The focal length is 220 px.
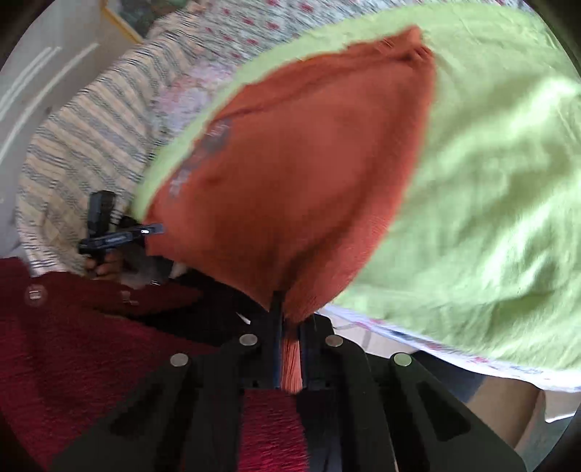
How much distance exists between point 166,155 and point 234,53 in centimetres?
56.3

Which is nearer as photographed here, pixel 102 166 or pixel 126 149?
pixel 102 166

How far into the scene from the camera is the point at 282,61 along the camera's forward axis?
476mm

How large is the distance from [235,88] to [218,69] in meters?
0.28

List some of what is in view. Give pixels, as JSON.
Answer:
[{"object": "striped pillow", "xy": [83, 152]}, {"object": "green cloth", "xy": [489, 182]}, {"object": "orange garment", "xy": [308, 164]}]

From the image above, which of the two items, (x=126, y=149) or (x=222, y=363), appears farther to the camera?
(x=126, y=149)

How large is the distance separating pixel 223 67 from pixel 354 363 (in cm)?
106.7

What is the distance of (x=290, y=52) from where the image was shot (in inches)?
18.70

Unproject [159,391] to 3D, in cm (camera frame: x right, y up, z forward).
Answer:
(-4.1, -4.8, 5.0)

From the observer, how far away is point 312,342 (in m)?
0.08

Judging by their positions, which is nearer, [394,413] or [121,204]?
[394,413]

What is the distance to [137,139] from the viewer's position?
25.63 inches

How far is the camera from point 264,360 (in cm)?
7.3

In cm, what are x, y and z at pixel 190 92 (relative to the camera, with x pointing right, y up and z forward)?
(-40.1, 60.7, 70.7)

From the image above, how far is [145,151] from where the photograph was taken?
2.260 ft

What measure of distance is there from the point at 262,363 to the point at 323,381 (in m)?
0.02

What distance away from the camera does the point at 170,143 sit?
0.67 meters

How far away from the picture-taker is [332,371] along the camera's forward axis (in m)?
0.07
